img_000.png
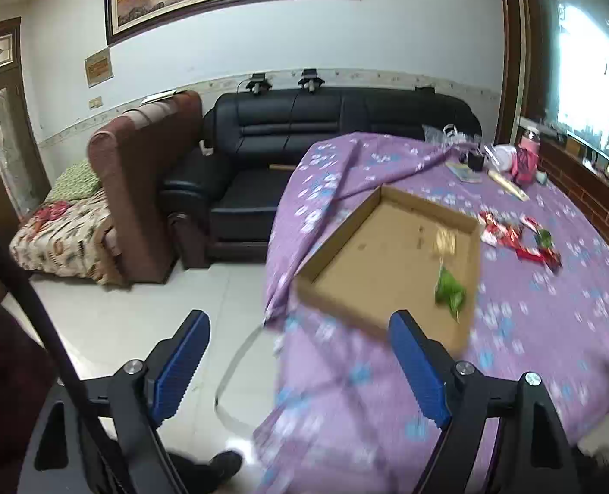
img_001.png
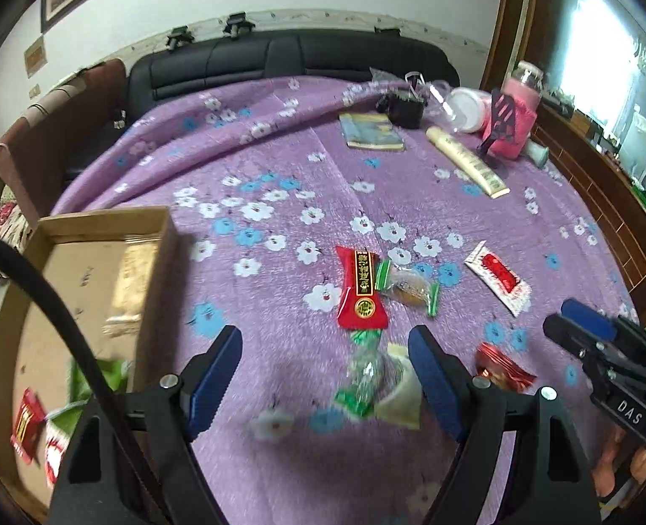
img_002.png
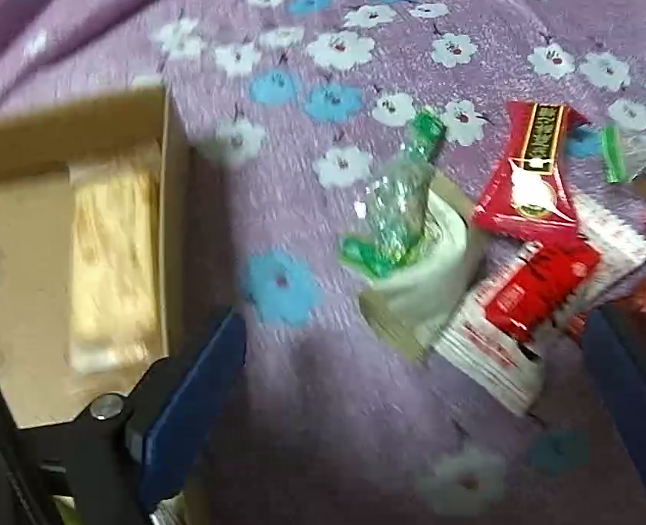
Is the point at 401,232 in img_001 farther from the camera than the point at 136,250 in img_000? no
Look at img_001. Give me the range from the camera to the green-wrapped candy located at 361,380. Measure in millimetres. 139 mm
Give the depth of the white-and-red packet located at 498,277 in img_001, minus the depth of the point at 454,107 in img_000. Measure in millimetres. -1233 mm
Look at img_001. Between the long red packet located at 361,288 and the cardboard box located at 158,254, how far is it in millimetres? 146 mm
